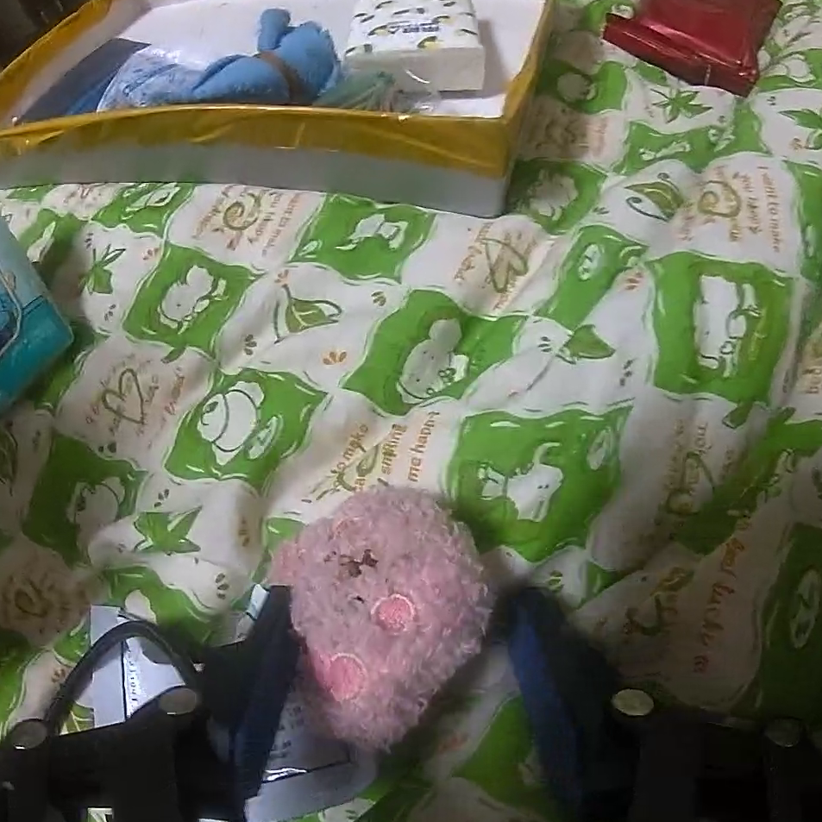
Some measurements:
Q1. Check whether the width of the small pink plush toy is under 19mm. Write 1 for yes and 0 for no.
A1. 0

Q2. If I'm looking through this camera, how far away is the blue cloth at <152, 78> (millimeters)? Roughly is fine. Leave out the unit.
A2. 162

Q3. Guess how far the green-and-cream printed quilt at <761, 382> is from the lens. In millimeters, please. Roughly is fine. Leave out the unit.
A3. 106

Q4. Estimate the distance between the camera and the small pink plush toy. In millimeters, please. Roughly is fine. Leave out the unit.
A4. 98

